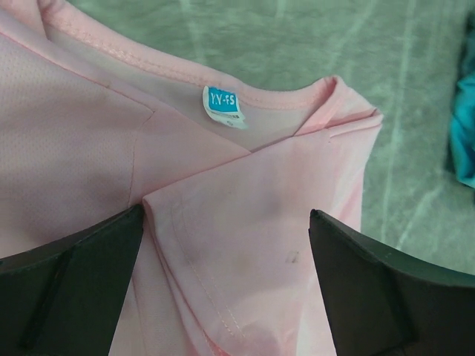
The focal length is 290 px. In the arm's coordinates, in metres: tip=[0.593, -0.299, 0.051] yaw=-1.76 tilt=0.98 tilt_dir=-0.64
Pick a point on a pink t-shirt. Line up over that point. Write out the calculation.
Pink t-shirt: pixel (107, 130)
Going straight down, the gripper lands at: (204, 208)
Error right in the image ≈ -0.053 m
Error up in the image ≈ 0.042 m
Image right, in the arm's axes = (cos(yaw), sin(yaw)) = (cos(-1.76), sin(-1.76)) = (-0.188, -0.982)
Image up, in the arm's axes = (-sin(yaw), cos(yaw)) = (0.982, -0.188)
Move = error right * image right + error up * image up = -0.053 * (-0.188, -0.982) + 0.042 * (0.982, -0.188) = (0.051, 0.044) m
Target = tip + move = (0.593, -0.299) + (0.051, 0.044) = (0.644, -0.255) m
Distance to move = sqrt(0.051^2 + 0.044^2) = 0.067 m
Already lined up (within 0.02 m)? 0.067 >= 0.02, so no
